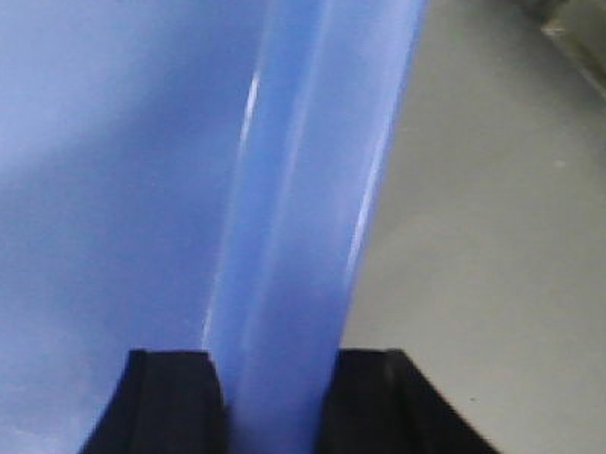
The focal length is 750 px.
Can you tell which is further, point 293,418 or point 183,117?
point 183,117

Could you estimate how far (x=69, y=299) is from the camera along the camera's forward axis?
190mm

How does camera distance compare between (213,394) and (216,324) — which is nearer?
(213,394)

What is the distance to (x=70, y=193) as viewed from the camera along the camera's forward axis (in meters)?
0.189

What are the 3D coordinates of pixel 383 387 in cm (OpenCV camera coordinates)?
(1.1, 2.2, 10.5)

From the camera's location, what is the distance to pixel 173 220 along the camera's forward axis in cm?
19.0

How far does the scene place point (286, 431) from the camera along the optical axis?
4.31 inches

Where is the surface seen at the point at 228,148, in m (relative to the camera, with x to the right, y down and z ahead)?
(-0.018, -0.020, 0.185)

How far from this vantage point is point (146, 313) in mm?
189

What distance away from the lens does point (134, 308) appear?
189 mm

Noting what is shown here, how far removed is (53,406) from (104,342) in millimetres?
20

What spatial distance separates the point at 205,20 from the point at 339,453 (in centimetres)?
12.1

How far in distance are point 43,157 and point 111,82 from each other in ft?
0.085

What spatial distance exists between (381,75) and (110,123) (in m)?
0.092

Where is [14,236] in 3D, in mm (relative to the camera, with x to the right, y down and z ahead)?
(-73, 2, 187)

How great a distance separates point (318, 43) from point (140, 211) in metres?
0.087

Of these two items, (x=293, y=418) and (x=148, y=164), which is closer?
(x=293, y=418)

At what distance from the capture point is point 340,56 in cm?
11.9

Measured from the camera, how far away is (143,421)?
3.73 inches

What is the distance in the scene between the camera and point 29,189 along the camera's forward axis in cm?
18.8

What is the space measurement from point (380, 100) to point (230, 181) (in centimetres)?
7.6
